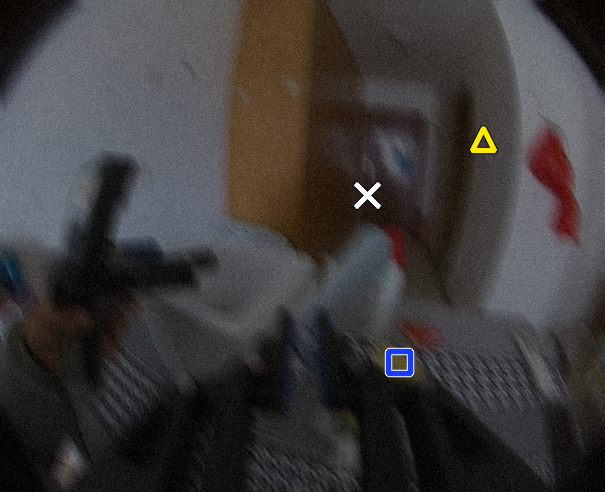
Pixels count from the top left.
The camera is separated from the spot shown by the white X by 143 inches.
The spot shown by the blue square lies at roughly 10 inches from the camera.
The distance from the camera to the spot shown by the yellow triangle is 47 inches.
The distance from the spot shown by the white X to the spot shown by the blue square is 145 inches.
